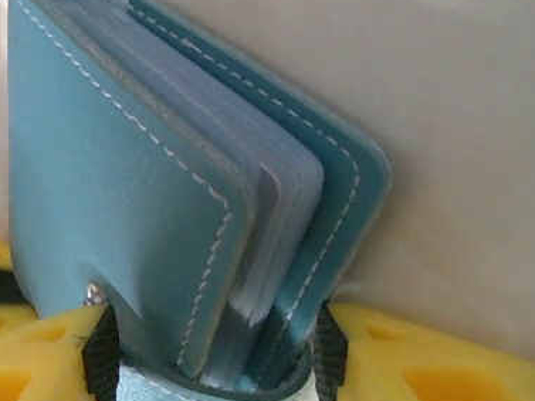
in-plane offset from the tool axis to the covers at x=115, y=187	Left 17 mm, then up 23 mm
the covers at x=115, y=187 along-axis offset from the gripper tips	10 mm
